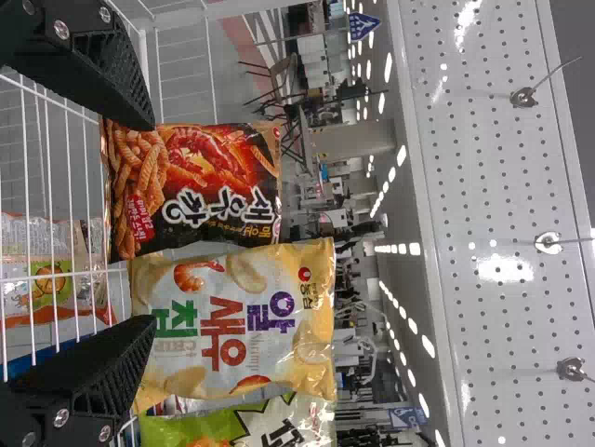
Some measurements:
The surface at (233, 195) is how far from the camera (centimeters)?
Its depth is about 41.4 cm.
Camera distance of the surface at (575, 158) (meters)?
Somewhere near 0.421 m.
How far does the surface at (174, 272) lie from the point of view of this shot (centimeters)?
40.1 cm.
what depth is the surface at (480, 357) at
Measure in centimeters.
That's 42.0 cm.
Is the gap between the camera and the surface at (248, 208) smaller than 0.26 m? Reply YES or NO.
NO
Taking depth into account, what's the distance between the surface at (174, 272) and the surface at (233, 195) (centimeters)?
Estimated: 10.7 cm.
